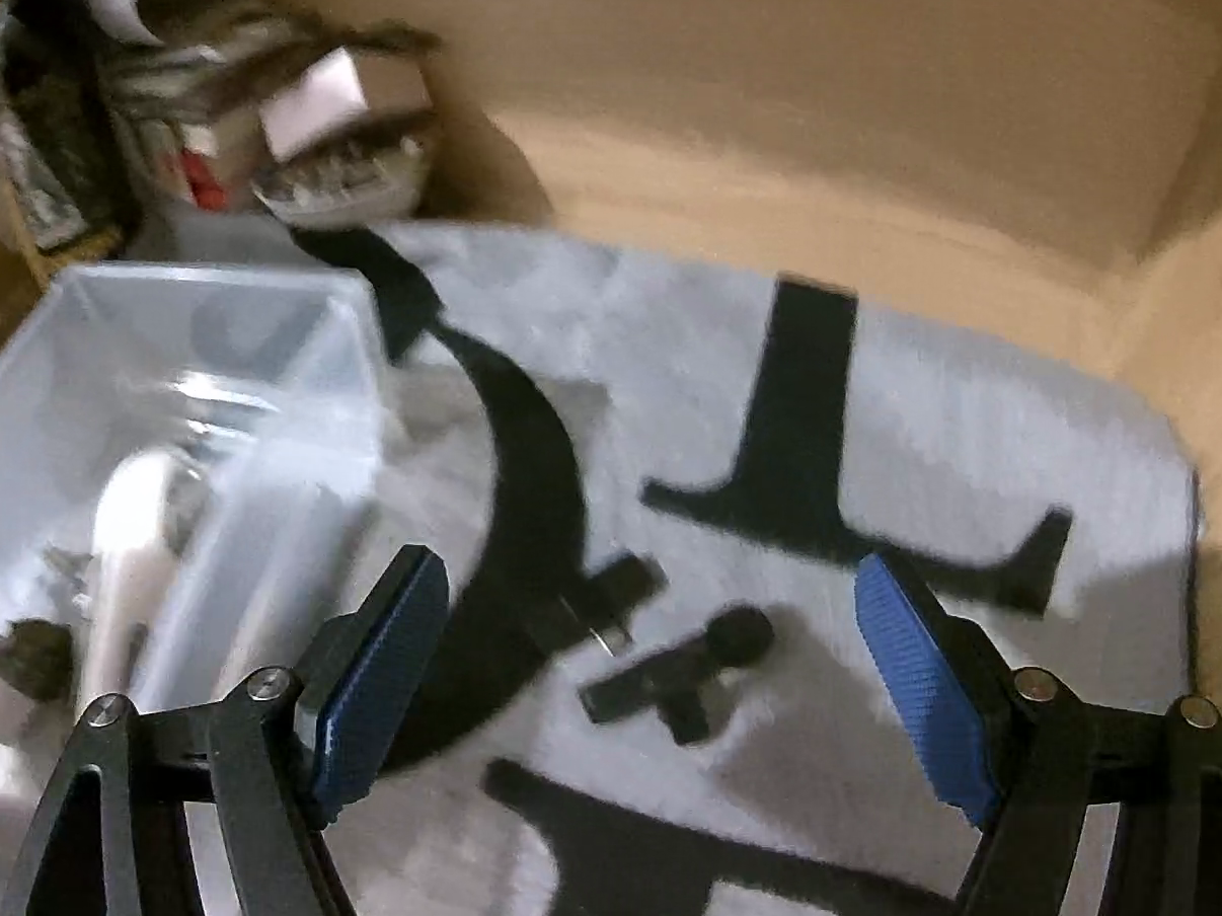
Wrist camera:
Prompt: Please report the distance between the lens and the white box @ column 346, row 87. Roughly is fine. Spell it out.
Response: two hundred sixty-three millimetres

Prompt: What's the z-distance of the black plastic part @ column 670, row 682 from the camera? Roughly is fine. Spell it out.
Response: one hundred seventy-seven millimetres

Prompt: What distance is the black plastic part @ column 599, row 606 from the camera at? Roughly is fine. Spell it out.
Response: one hundred ninety-three millimetres

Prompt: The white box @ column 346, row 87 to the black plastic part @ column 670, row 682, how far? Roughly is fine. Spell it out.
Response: three hundred five millimetres

